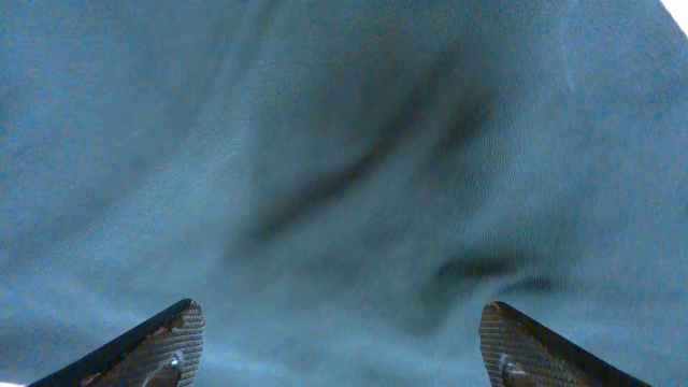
What's the z-distance of point (98, 141) from the camera?
=> 0.159m.
What's the camera depth reading for point (305, 94)?
=> 0.142m.
Which is further into the scene, point (61, 349) or point (630, 36)?
=> Point (61, 349).
